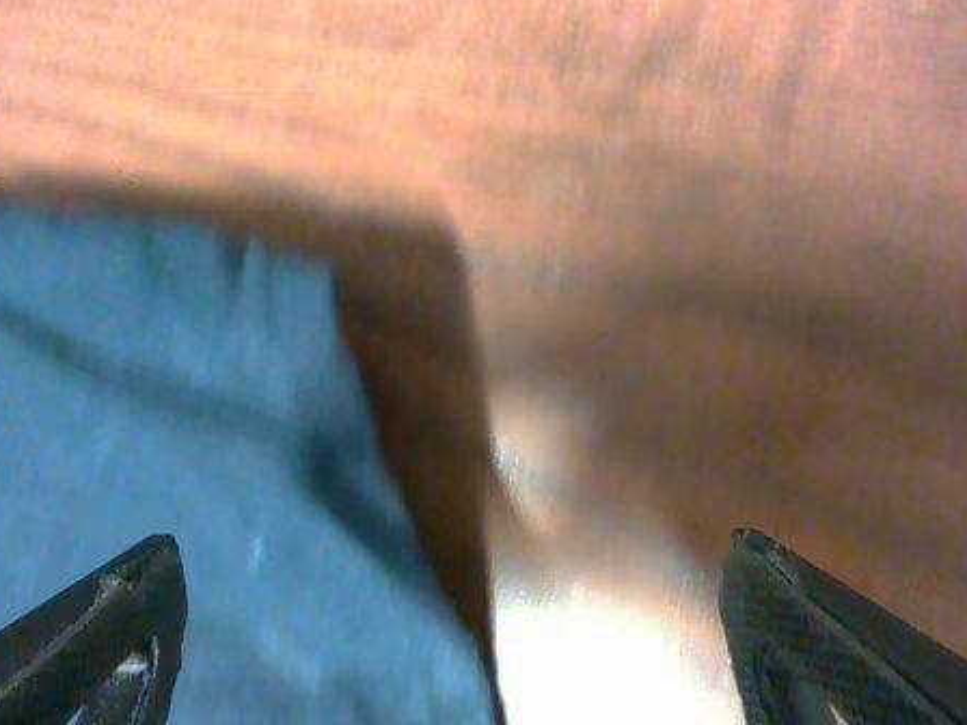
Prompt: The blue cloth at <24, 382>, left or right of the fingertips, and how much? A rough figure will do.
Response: left: 10 cm

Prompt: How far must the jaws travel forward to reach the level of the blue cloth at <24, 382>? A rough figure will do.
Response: 8 cm

